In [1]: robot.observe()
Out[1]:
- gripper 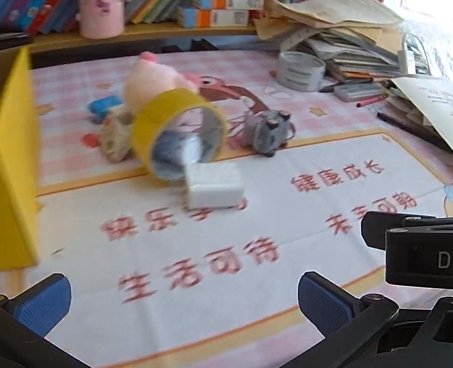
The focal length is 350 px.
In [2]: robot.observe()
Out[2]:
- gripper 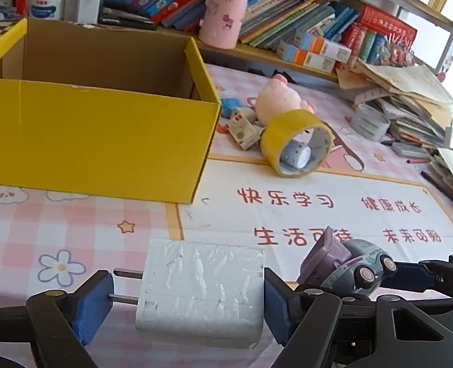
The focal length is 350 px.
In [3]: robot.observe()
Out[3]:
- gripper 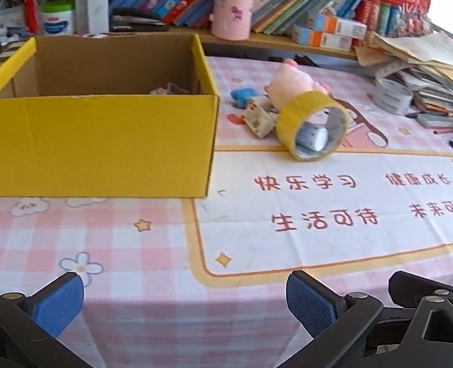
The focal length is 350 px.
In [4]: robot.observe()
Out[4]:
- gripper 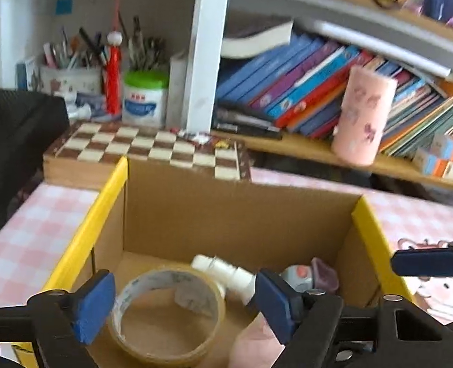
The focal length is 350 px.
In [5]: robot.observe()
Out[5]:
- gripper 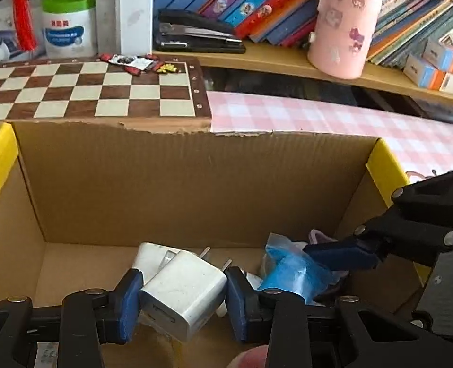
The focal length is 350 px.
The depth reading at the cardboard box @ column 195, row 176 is 216 millimeters.
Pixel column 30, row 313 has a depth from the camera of 82 millimeters.
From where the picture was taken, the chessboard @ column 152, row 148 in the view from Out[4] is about 494 millimeters away.
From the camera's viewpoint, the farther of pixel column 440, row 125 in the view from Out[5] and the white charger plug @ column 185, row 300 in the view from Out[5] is pixel column 440, row 125 in the view from Out[5].
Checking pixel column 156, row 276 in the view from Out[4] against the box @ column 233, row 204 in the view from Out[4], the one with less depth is pixel column 156, row 276 in the view from Out[4].
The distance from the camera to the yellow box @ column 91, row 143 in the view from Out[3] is 303 millimeters.
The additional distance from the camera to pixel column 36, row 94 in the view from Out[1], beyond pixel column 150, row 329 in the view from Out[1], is 250 millimeters.
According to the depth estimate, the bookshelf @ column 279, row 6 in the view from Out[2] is 769 millimeters from the camera.
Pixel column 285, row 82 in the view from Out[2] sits 496 millimeters from the camera.
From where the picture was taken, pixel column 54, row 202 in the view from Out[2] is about 307 millimeters away.
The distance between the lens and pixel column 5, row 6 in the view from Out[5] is 455 millimeters.
